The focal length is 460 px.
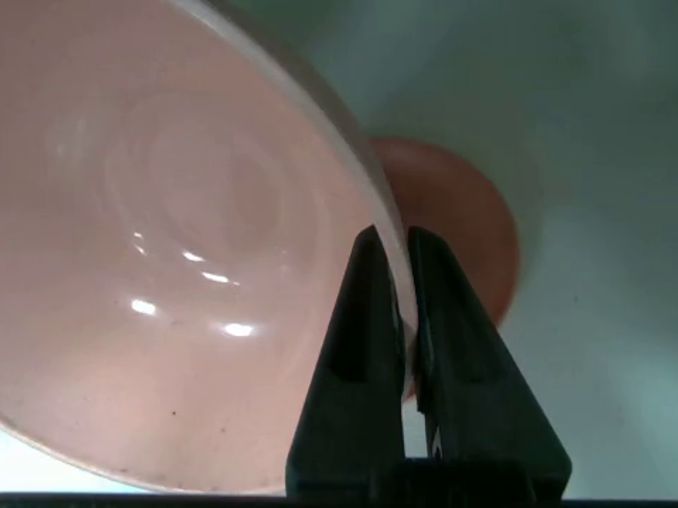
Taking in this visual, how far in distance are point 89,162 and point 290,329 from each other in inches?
3.36

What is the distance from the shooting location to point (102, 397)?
0.162 metres

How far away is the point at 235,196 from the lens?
0.502ft

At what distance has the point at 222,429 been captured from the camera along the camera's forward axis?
155 millimetres

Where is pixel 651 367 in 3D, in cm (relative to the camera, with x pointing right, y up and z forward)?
(14.0, -5.1, 19.7)

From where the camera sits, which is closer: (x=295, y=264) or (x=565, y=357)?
(x=295, y=264)

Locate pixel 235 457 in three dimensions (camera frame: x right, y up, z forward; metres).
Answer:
(-0.033, -0.065, 0.148)

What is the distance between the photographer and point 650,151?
0.273m

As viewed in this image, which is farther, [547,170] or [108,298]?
[547,170]

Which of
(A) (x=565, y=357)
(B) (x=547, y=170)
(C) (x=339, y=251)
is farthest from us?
(B) (x=547, y=170)

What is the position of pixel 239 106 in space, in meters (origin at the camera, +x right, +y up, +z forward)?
(-0.028, 0.041, 0.130)

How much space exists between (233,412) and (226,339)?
0.026m

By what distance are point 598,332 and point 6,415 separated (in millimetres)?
237

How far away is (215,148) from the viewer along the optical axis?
144 millimetres

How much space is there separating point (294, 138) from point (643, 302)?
0.192 meters

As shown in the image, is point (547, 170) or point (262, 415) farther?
point (547, 170)

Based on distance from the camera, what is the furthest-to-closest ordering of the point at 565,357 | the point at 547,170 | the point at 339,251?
the point at 547,170
the point at 565,357
the point at 339,251

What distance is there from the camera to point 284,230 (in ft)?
0.499

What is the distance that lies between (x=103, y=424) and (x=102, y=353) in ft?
0.079

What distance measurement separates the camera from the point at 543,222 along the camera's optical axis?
25.8 centimetres

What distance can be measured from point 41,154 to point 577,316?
23.0cm

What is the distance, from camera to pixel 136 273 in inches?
6.77

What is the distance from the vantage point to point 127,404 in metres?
0.162
